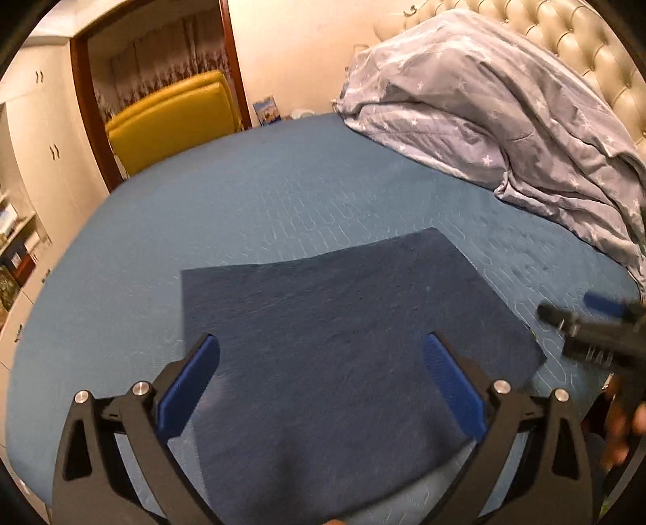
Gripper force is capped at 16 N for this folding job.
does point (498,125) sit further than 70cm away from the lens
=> no
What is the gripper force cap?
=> 16 N
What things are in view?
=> A bed with a tufted headboard, a crumpled star-patterned blanket, a dark blue cloth, a yellow seat, white cabinets, a curtain and gripper jaws are in view.
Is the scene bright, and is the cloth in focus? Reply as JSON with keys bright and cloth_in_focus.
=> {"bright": true, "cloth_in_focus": true}
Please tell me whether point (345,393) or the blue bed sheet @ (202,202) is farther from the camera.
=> blue bed sheet @ (202,202)
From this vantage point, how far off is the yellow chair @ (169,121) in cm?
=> 114.0
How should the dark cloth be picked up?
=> Pinch it gently by a corner
